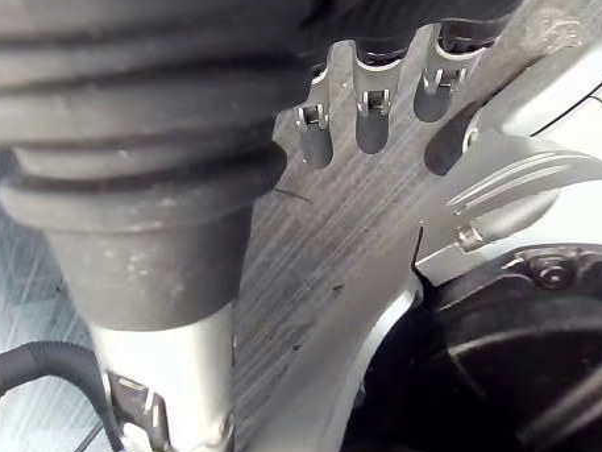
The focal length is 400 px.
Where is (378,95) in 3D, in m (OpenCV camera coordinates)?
(0.036, -0.061, 0.191)

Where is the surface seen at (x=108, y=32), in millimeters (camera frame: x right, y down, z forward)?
(-21, -21, 42)

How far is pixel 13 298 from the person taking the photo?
44.33 inches

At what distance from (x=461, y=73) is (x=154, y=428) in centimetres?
17.1

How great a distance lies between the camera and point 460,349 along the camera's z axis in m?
0.11

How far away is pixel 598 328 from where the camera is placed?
0.320ft

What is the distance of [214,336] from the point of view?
59 millimetres

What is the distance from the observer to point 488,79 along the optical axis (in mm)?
549

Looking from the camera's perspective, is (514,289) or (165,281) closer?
(165,281)

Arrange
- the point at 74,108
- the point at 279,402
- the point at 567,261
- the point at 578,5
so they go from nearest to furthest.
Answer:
the point at 74,108 < the point at 279,402 < the point at 567,261 < the point at 578,5

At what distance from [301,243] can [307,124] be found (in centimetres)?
51.4

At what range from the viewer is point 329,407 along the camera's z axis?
0.08m

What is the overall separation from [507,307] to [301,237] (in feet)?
1.98

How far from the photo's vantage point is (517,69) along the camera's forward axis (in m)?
0.54

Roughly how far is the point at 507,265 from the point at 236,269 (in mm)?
85

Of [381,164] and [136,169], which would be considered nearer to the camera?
[136,169]

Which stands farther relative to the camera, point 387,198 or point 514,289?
point 387,198

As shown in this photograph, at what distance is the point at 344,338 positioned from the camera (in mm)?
94

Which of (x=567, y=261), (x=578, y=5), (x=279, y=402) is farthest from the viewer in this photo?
(x=578, y=5)

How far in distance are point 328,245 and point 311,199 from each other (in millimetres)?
85

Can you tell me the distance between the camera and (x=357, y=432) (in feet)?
0.28

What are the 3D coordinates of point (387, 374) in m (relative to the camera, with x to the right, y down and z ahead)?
(0.022, 0.039, 0.103)
